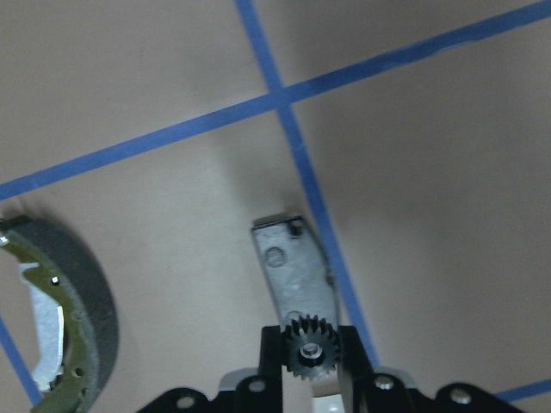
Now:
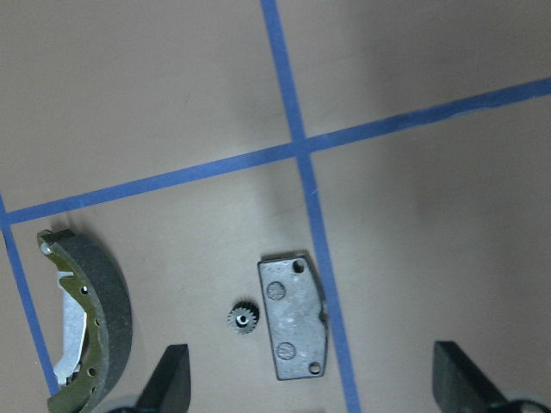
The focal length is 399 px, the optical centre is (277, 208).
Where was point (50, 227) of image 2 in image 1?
[2, 215]
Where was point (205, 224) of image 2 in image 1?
[184, 192]
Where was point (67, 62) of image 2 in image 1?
out of view
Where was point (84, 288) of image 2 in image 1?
[55, 279]
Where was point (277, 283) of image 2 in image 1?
[275, 249]
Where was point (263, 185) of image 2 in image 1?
[245, 142]
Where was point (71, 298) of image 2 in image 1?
[40, 292]
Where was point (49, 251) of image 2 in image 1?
[5, 241]
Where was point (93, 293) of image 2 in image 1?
[66, 283]
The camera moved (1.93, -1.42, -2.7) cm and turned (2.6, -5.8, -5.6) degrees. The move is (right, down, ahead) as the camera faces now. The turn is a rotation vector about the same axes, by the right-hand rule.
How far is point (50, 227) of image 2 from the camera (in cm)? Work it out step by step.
In image 1: (2, 215)
Lens distortion: small
Corrected for the turn = (2, 215) rotated by (-2.6, 5.8, 5.6) degrees = (57, 209)
Disparity in y = 209 - 227 = -18 px
Pixels from centre = 209 - 208 = 1 px
Depth = (focal length × move down - pixels from centre × move ahead) / disparity = (399 × (-1.42) - 1 × (-2.7)) / (-18) = (-566.58 - (-2.7)) / (-18) = -563.88 / (-18) = 31.3 cm
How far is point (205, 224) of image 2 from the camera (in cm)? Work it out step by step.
In image 1: (184, 192)
Lens distortion: small
Corrected for the turn = (184, 192) rotated by (-2.6, 5.8, 5.6) degrees = (227, 203)
Disparity in x = 227 - 205 = 22 px
Pixels from centre = 227 - 277 = -50 px
Depth = (focal length × move right - pixels from centre × move ahead) / disparity = (399 × 1.93 - (-50) × (-2.7)) / 22 = (770.07 - 135) / 22 = 635.07 / 22 = 28.9 cm
